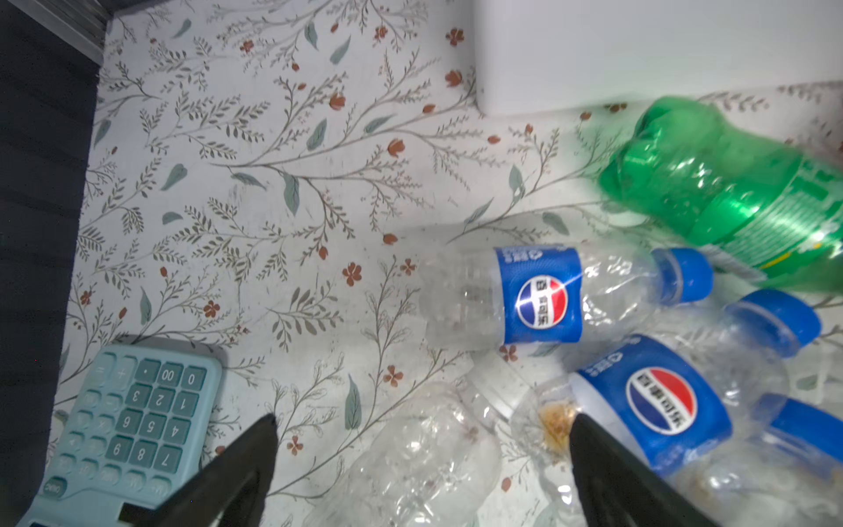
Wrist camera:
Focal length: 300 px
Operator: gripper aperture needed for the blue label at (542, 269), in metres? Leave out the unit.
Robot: 0.039
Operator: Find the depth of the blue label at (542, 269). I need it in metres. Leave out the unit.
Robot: 0.155
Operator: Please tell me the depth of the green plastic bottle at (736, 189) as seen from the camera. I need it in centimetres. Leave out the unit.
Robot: 14.7
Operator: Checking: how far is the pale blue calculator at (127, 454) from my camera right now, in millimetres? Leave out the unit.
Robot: 214
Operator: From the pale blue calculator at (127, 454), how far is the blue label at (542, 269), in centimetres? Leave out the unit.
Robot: 31.0
